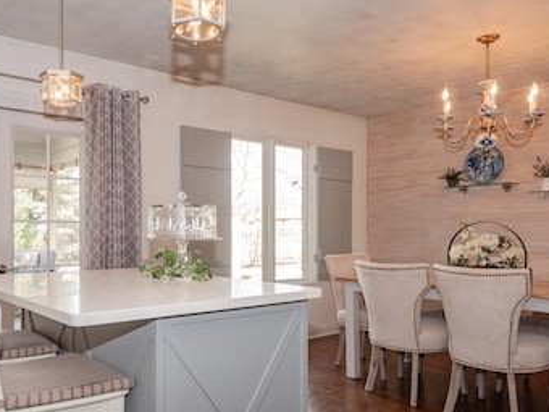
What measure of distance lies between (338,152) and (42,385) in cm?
483

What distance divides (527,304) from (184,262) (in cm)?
215

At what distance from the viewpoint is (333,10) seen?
10.8 feet

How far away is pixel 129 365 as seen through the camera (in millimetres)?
1581

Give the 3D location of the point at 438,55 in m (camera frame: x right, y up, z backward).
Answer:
(1.21, 1.12, -4.16)

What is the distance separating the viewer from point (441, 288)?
10.7 feet

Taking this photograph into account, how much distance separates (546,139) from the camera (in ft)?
16.4

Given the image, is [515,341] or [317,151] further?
[317,151]

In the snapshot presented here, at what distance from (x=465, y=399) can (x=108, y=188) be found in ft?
9.77

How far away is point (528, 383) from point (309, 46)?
3027 millimetres

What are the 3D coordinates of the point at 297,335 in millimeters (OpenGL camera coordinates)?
(80, -479, -1874)

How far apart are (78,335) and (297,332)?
88 centimetres

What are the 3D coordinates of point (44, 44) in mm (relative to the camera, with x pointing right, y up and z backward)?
(-1671, 1165, -3598)

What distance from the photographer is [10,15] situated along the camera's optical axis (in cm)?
311

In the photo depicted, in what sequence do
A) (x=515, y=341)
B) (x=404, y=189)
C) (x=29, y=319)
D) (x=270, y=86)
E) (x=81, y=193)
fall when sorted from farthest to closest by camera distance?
(x=404, y=189) → (x=270, y=86) → (x=81, y=193) → (x=515, y=341) → (x=29, y=319)

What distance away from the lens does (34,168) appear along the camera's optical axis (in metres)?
3.56

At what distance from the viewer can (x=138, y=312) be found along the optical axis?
134 centimetres

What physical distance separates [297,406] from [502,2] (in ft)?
8.81

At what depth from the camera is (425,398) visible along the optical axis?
3.65m

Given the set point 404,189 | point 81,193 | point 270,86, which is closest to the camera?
point 81,193

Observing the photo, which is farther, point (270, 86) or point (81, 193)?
point (270, 86)

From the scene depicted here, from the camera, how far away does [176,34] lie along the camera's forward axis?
167 centimetres
